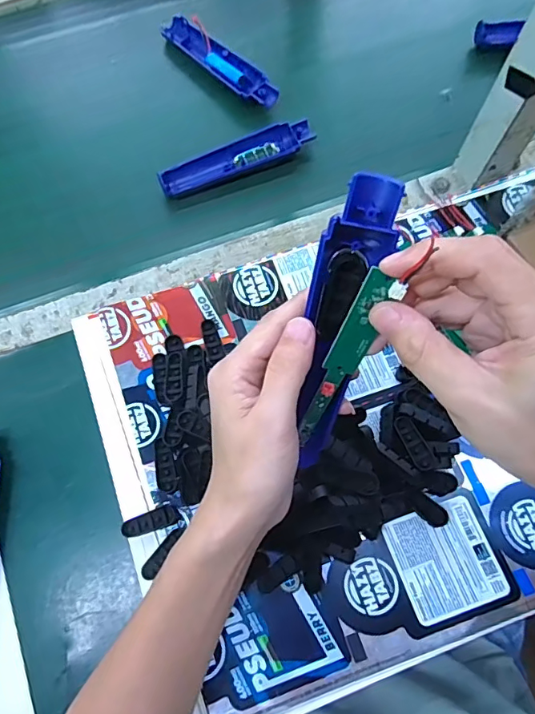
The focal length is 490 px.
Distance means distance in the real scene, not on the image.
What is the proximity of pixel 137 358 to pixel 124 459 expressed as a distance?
0.305 ft

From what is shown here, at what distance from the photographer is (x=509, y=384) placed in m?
0.217

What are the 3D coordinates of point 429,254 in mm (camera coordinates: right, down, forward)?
(69, -43, 214)

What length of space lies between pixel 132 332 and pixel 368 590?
305 millimetres

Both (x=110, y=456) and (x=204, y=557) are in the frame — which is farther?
(x=110, y=456)

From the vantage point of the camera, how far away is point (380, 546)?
1.298ft

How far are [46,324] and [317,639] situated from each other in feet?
1.231

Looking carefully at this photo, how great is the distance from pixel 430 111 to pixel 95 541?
1.930 feet

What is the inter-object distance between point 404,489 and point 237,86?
47.6 cm

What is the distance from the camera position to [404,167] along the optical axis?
1.951 ft

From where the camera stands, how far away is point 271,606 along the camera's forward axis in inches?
14.85

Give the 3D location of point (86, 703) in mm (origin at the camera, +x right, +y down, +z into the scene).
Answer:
(-108, 205, 274)

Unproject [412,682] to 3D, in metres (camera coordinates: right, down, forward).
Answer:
(0.133, 0.299, 0.428)

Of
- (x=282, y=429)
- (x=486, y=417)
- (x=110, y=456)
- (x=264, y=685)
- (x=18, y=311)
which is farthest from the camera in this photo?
(x=18, y=311)

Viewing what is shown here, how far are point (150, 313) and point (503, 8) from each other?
56.7cm

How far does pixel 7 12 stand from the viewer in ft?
2.087

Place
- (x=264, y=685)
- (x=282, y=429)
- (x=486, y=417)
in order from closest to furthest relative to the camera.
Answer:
(x=486, y=417), (x=282, y=429), (x=264, y=685)

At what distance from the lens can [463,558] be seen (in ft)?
1.281

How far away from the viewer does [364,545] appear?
397 mm

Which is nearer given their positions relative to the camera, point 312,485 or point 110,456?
point 312,485

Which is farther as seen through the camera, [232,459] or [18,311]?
[18,311]

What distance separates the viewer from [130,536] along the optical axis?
0.400m

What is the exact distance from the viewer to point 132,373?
1.467 feet
